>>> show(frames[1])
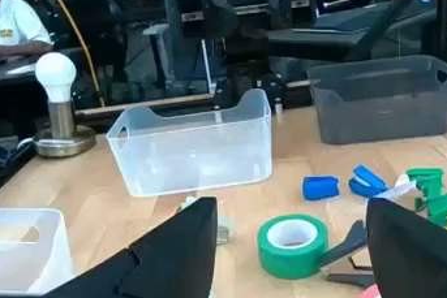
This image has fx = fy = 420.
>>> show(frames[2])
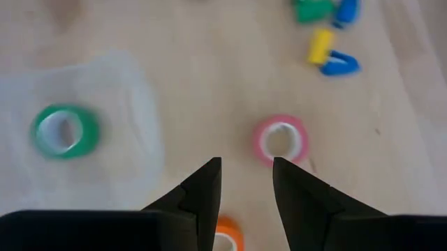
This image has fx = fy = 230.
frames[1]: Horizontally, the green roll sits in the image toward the right.
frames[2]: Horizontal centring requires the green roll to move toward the right.
